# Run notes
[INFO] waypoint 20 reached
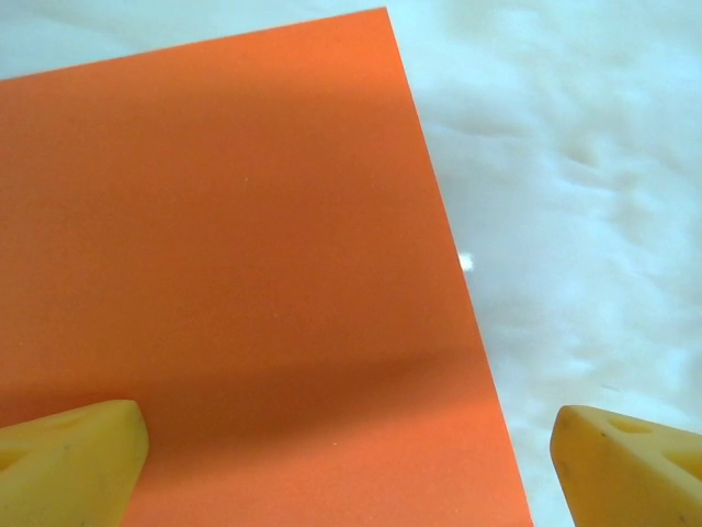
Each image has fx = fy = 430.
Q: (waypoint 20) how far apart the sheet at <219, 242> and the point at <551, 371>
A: 10.2cm or so.
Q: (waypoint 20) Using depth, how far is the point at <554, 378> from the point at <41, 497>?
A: It's about 12.6cm.
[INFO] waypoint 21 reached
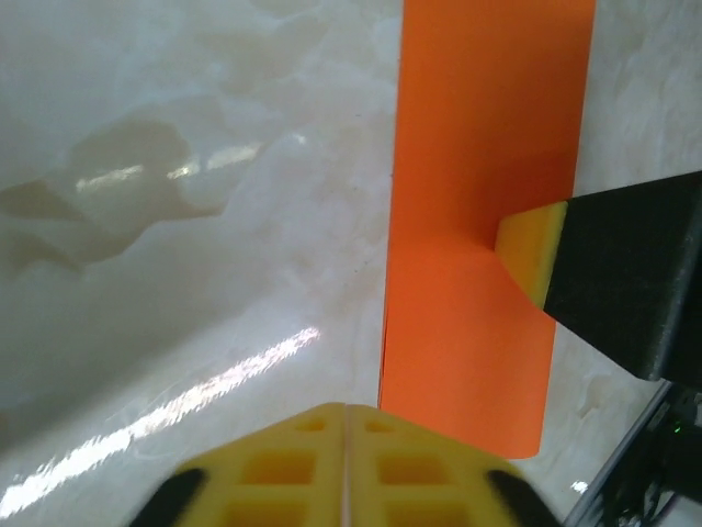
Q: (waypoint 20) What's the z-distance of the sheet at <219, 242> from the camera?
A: Approximately 9.3cm.
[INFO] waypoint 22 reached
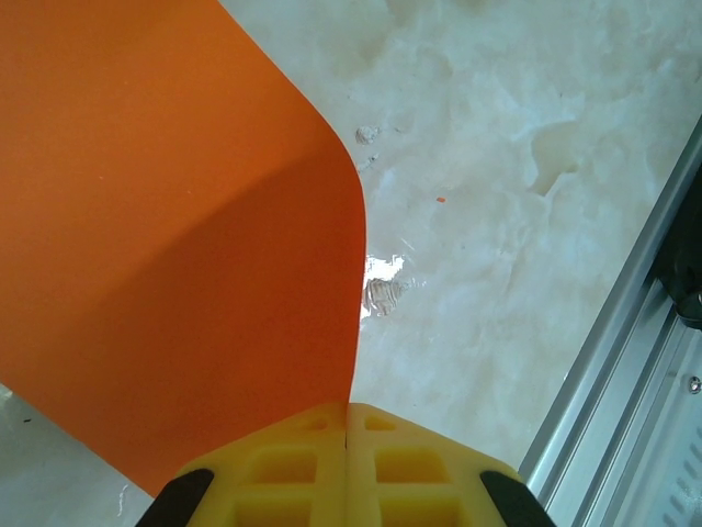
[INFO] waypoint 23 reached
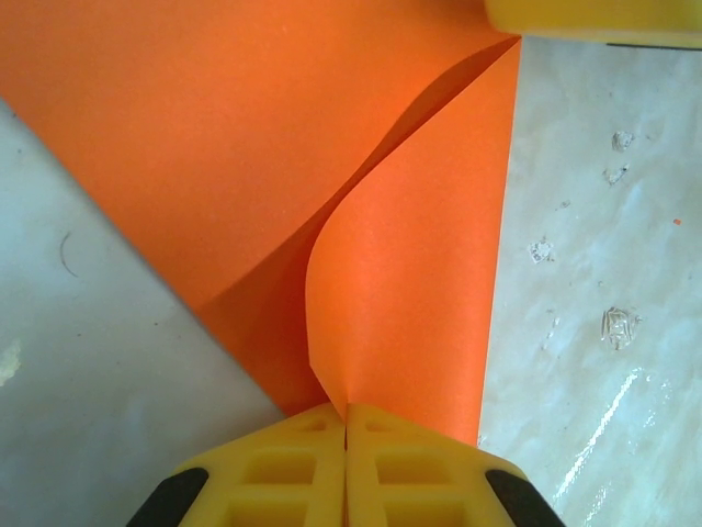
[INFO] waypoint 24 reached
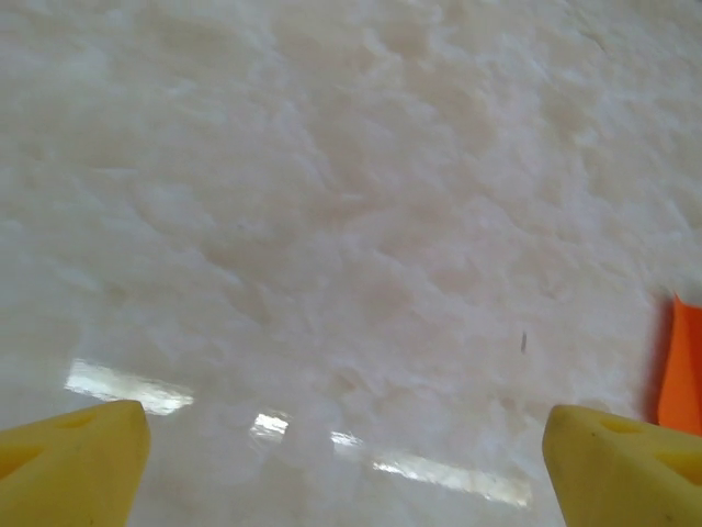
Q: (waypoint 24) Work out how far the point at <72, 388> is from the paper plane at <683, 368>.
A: Best guess: 35.3cm.
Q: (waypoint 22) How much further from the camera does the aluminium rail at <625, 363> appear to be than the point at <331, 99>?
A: I'd say 7.6cm.
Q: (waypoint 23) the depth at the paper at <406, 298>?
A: That's 9.8cm.
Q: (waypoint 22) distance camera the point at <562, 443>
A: The depth is 20.0cm.
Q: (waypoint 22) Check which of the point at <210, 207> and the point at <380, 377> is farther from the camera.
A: The point at <380, 377>, it's more distant.
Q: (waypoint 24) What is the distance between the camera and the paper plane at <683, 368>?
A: Around 27.8cm.
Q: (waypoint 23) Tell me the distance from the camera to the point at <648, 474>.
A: The point at <648, 474> sits about 14.6cm away.
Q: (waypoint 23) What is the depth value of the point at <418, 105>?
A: Estimated at 9.8cm.
